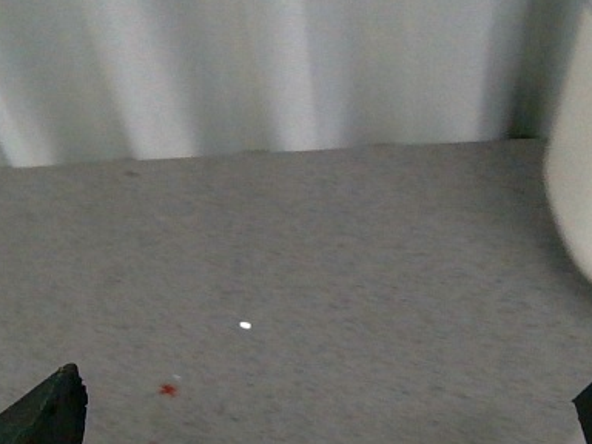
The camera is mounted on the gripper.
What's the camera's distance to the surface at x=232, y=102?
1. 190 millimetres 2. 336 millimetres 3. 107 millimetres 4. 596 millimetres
4
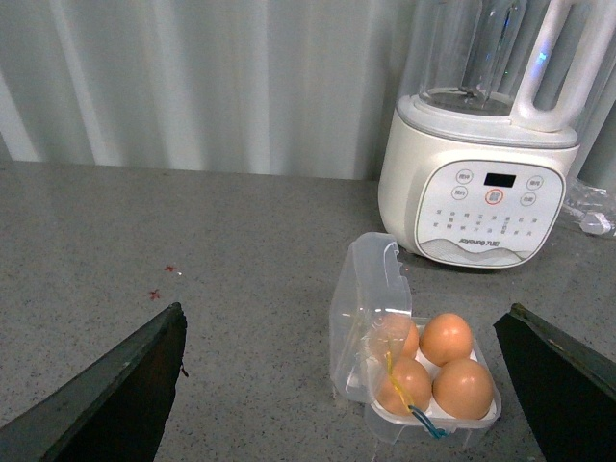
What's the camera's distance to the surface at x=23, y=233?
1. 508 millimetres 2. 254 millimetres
1
